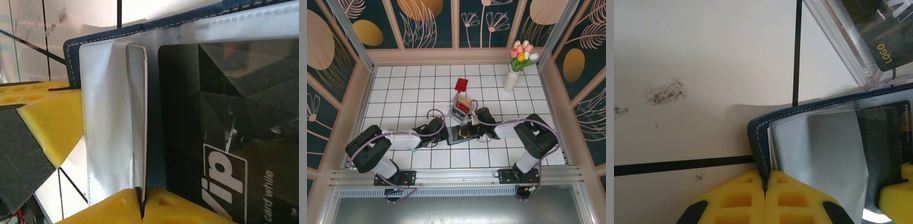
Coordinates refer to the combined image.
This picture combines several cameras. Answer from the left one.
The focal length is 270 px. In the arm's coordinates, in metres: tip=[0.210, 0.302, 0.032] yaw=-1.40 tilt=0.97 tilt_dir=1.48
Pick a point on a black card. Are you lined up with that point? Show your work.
Black card: pixel (262, 156)
Spot straight below the gripper: (167, 193)
Offset right in the image ≈ 0.035 m
Offset up in the image ≈ 0.028 m
Image right, in the arm's axes = (cos(yaw), sin(yaw)) = (cos(-1.40), sin(-1.40)) = (0.170, -0.985)
Image up, in the arm's axes = (-sin(yaw), cos(yaw)) = (0.985, 0.170)
Move = offset right × image right + offset up × image up = 0.035 × (0.170, -0.985) + 0.028 × (0.985, 0.170) = (0.034, -0.030) m
Target = tip + move = (0.210, 0.302) + (0.034, -0.030) = (0.244, 0.272) m
Distance to move = √(0.034² + (-0.030)²) = 0.045 m
Lined up (within 0.02 m)? 0.045 ≥ 0.02, so no
